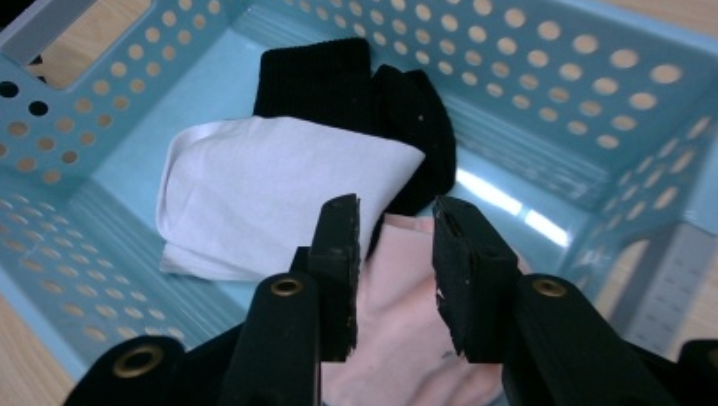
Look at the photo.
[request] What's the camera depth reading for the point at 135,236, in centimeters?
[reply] Approximately 23.2cm.
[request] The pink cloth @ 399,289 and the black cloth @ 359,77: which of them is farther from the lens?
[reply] The black cloth is the more distant one.
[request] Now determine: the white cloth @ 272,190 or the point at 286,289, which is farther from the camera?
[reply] Probably the white cloth @ 272,190.
